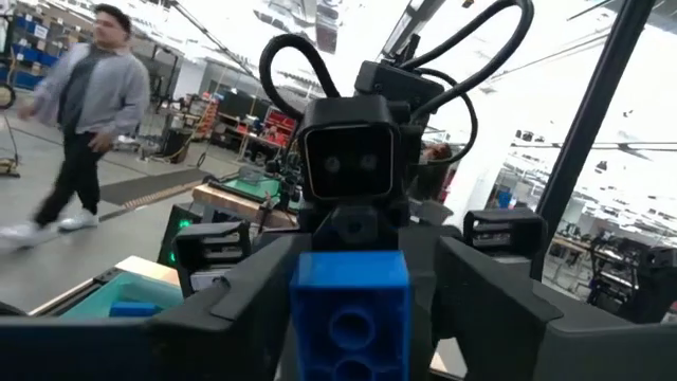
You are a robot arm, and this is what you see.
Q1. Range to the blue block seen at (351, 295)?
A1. Depth: 8.9cm.

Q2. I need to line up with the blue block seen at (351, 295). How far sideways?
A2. I'd say 0.7cm left.

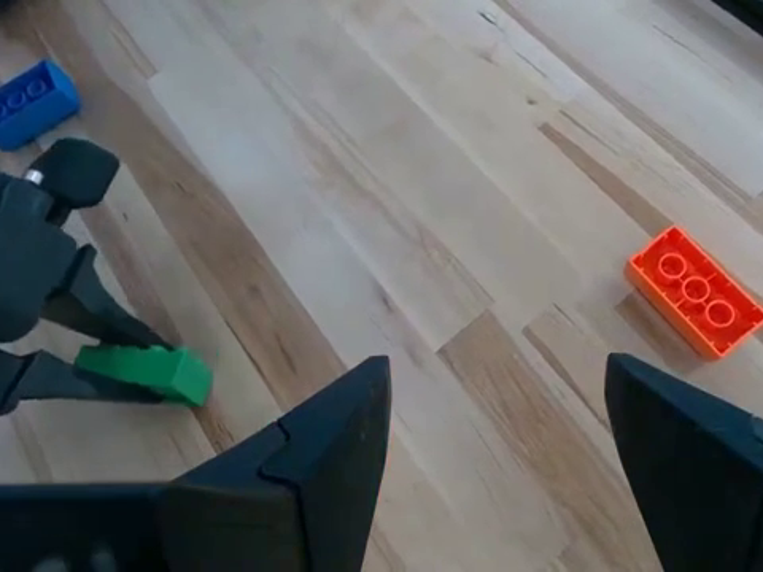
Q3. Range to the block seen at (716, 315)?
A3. Depth: 25.9cm.

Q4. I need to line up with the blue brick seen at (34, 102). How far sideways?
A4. I'd say 30.6cm left.

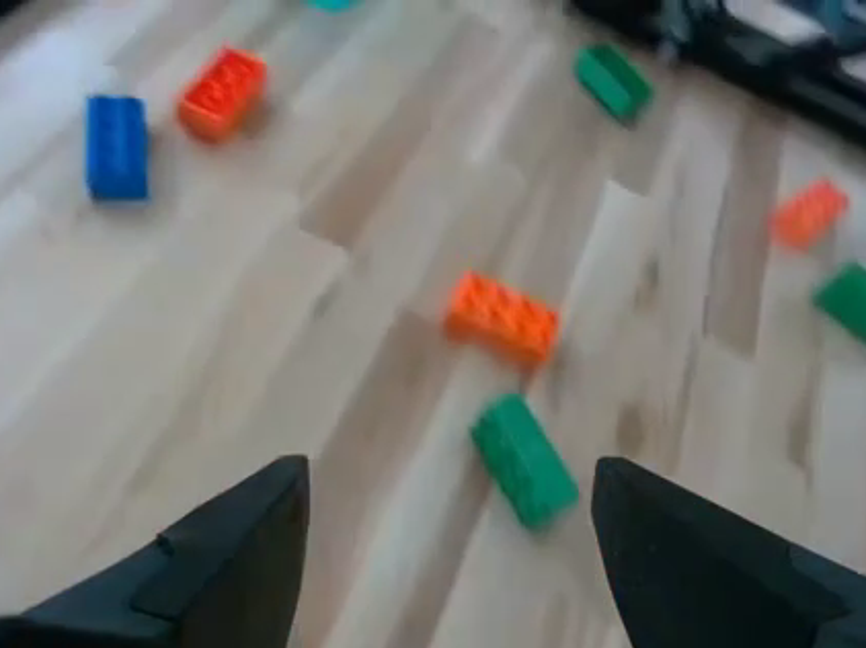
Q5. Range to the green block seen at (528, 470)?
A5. Depth: 32.5cm.

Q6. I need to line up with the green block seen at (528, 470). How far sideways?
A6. I'd say 5.1cm right.

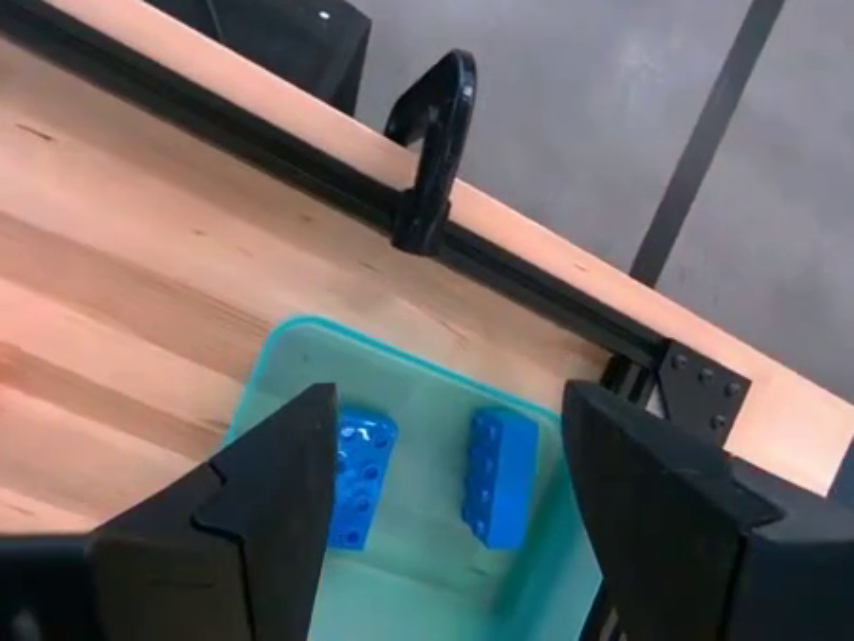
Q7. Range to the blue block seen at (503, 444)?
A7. Depth: 31.1cm.

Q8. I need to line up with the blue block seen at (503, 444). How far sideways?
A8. I'd say 4.2cm right.

